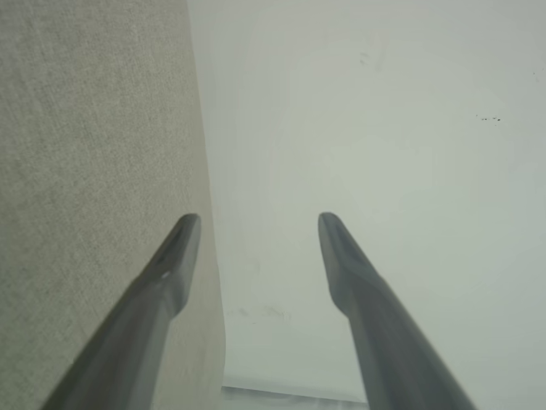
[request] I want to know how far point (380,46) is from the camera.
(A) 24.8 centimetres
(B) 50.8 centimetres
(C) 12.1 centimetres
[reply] B
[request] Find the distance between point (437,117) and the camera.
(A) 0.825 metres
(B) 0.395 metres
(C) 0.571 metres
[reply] C
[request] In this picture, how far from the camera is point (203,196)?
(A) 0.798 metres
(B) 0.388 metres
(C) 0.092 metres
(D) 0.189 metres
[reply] B
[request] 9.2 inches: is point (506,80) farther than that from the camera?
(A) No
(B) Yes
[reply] B
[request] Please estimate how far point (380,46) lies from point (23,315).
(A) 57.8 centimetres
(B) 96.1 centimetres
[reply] A
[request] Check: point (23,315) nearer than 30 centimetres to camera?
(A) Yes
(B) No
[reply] A
